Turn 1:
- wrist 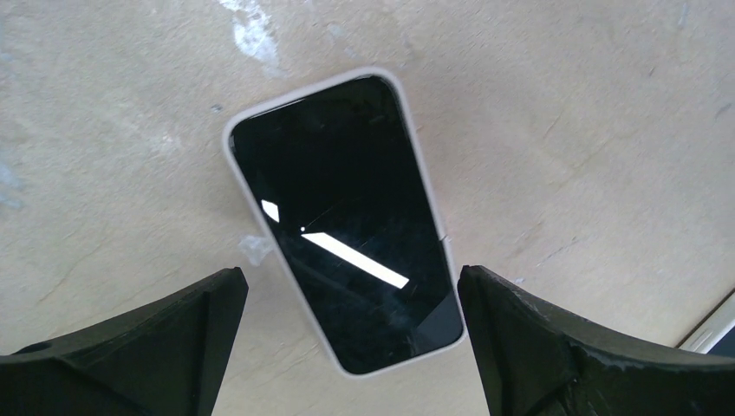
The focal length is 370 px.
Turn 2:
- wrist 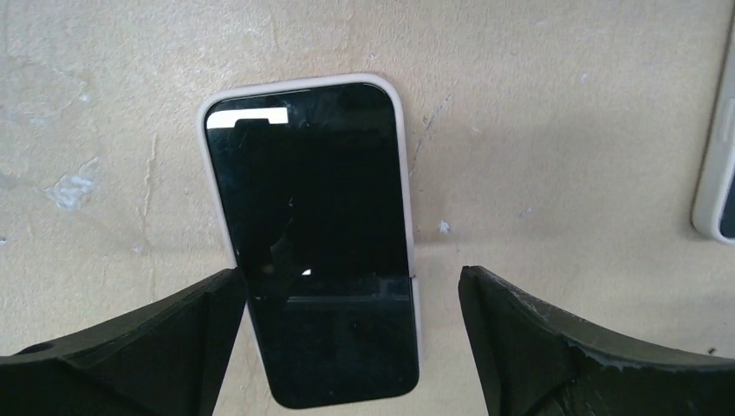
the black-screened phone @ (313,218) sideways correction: 1.6 cm to the left
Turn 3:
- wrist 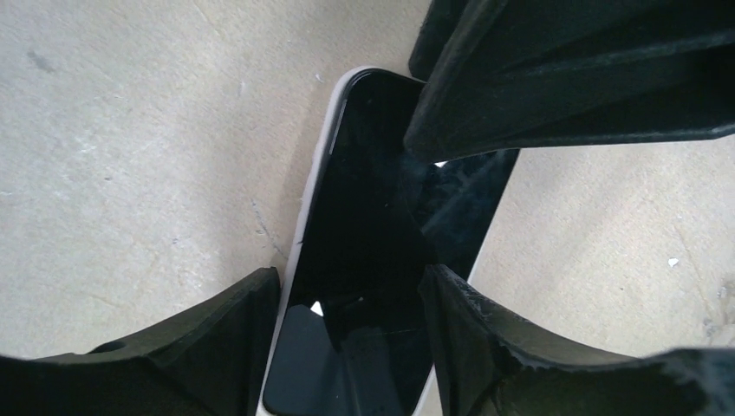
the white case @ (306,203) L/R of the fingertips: left
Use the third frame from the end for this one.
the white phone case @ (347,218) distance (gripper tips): 2.7 cm
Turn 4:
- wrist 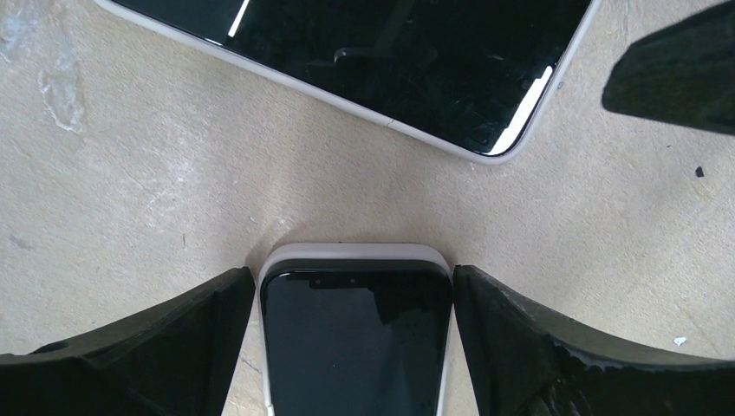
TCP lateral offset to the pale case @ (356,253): 0.1 cm to the right
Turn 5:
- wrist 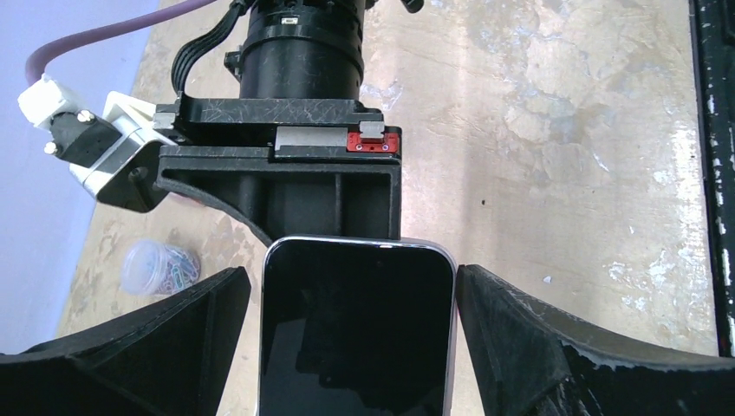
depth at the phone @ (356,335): 13.3 cm
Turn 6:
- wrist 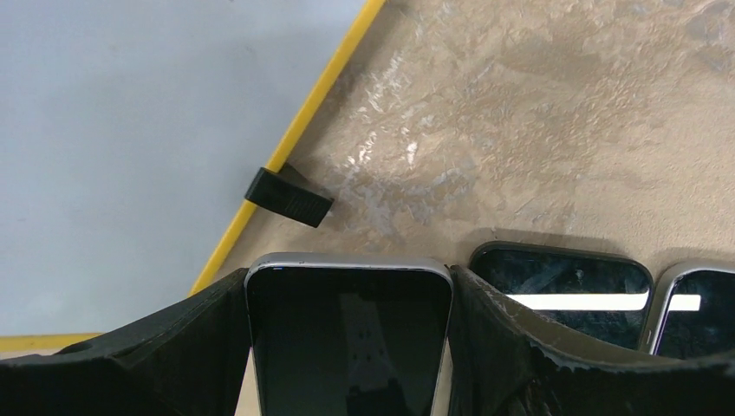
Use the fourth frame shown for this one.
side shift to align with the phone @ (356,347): 0.1 cm to the right
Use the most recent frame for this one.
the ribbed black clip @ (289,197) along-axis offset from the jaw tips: 1.3 cm
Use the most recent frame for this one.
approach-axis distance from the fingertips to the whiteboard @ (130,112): 0.9 cm
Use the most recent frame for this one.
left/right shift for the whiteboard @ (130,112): 6.1 cm to the left
